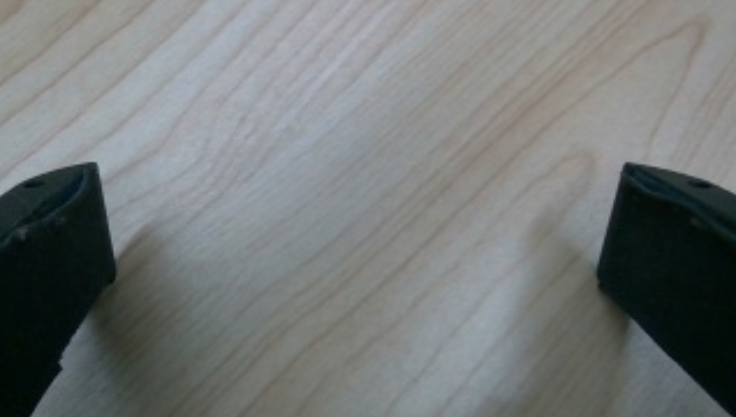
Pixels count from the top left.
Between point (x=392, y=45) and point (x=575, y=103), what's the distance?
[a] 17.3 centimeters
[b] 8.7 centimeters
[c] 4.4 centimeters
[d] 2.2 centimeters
[c] 4.4 centimeters
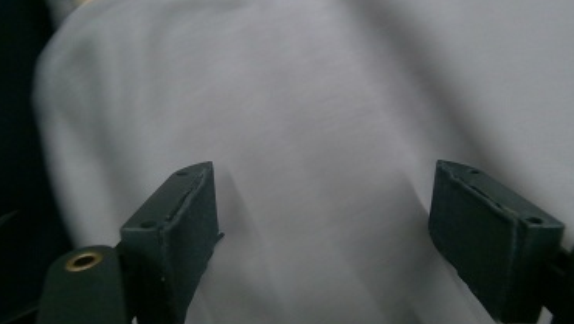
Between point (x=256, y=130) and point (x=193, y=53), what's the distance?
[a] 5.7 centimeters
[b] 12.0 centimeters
[a] 5.7 centimeters
